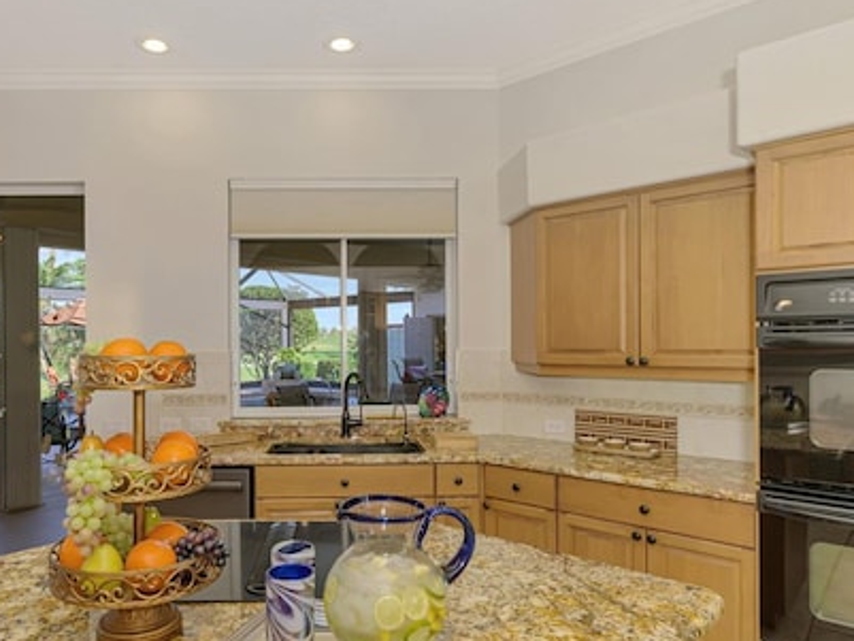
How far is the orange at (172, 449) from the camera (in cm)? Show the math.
Edge pixels: (151, 455), (199, 448)
True size ≈ 8.4 cm
Size in pixels = sqrt((199 - 151)^2 + (455 - 448)^2) = 49 px
Focal length ≈ 620 px
Distance = focal length * true size / size in pixels = 620 * 8.4 / 49 = 106.3 cm
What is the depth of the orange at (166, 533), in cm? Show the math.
Edge pixels: (145, 538), (187, 529)
True size ≈ 7.4 cm
Size in pixels = sqrt((187 - 145)^2 + (538 - 529)^2) = 43 px
Distance = focal length * true size / size in pixels = 620 * 7.4 / 43 = 106.7 cm
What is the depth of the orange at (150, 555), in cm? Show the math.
Edge pixels: (125, 558), (176, 555)
True size ≈ 8.3 cm
Size in pixels = sqrt((176 - 125)^2 + (558 - 555)^2) = 51 px
Distance = focal length * true size / size in pixels = 620 * 8.3 / 51 = 100.9 cm
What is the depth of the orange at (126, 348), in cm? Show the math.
Edge pixels: (99, 351), (147, 349)
True size ≈ 8.4 cm
Size in pixels = sqrt((147 - 99)^2 + (351 - 349)^2) = 48 px
Distance = focal length * true size / size in pixels = 620 * 8.4 / 48 = 108.5 cm
